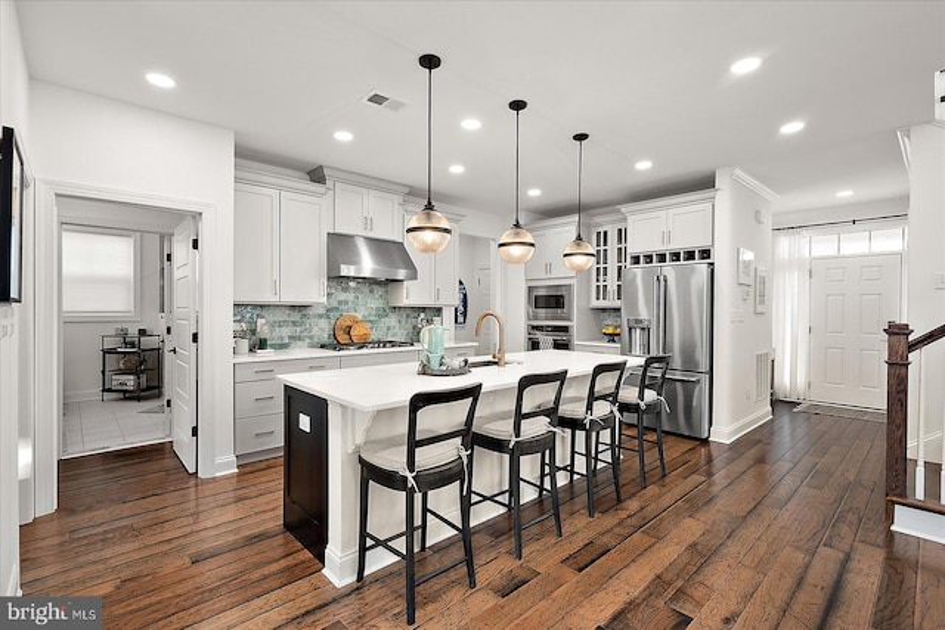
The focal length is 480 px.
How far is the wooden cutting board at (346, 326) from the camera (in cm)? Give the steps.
Endpoints: (346, 313), (346, 344)
Real size: about 33.7 cm
Size in pixels = 344 - 313 = 31 px
Depth = focal length * real size / size in pixels = 480 * 33.7 / 31 = 521.8 cm
